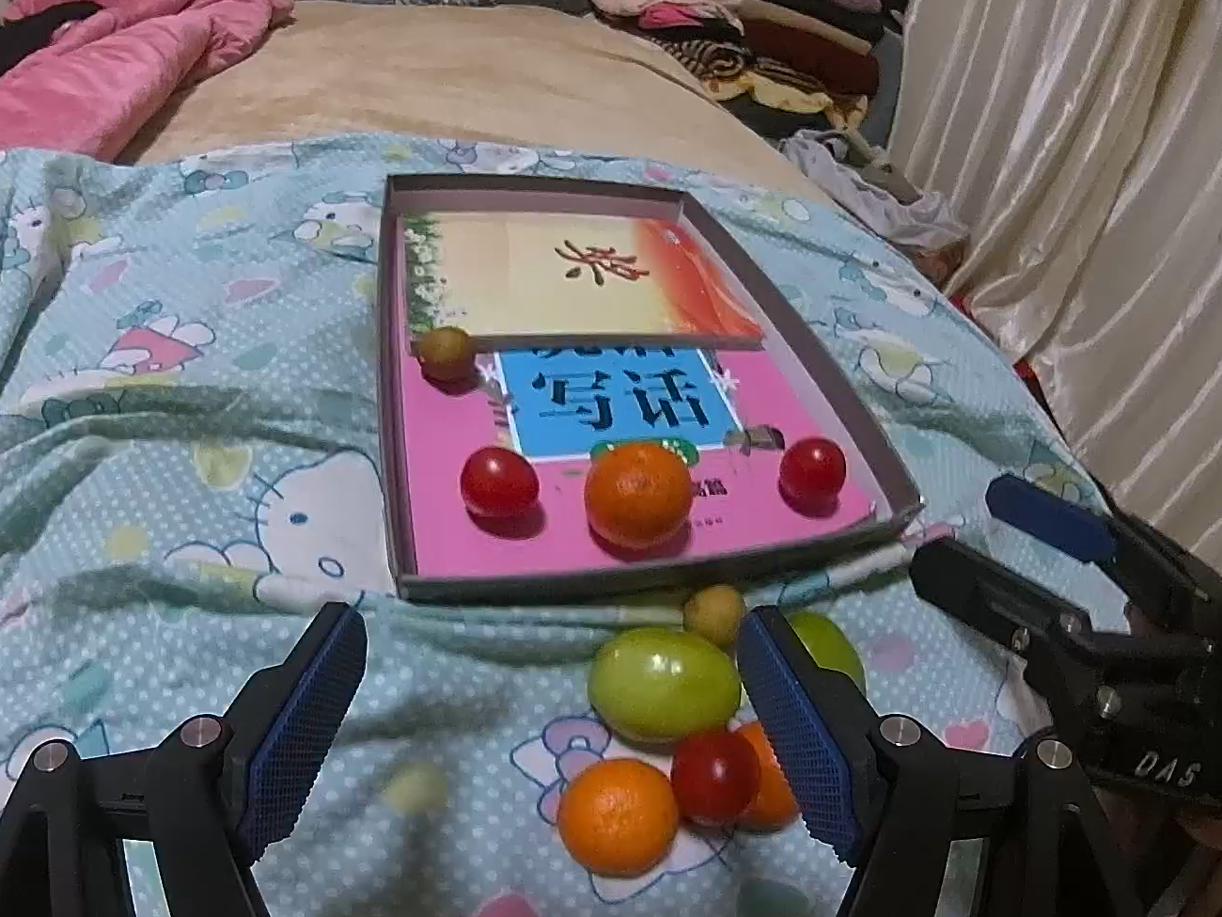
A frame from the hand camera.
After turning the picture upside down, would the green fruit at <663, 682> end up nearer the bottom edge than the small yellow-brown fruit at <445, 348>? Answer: no
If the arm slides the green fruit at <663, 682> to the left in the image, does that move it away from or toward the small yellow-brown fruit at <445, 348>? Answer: toward
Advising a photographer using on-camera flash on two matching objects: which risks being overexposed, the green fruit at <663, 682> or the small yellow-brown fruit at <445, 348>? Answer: the green fruit
